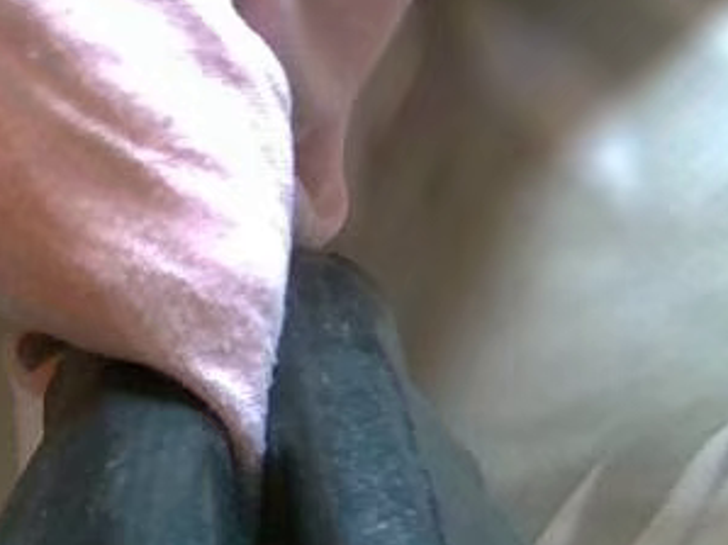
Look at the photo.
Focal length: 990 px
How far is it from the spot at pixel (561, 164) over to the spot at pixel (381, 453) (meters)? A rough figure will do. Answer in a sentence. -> Between the spot at pixel (561, 164) and the spot at pixel (381, 453), the distance is 0.09 metres.
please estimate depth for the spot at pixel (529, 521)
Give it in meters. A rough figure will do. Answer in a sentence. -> The distance between the lens and the spot at pixel (529, 521) is 0.15 metres.
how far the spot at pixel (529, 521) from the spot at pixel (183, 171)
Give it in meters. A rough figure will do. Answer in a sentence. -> The actual distance between the spot at pixel (529, 521) and the spot at pixel (183, 171) is close to 0.10 metres.
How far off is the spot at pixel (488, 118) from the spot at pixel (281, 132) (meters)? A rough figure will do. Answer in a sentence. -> A string stretched from the spot at pixel (281, 132) to the spot at pixel (488, 118) would measure 0.08 metres.
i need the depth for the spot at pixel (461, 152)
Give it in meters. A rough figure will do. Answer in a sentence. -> The depth at the spot at pixel (461, 152) is 0.15 metres.
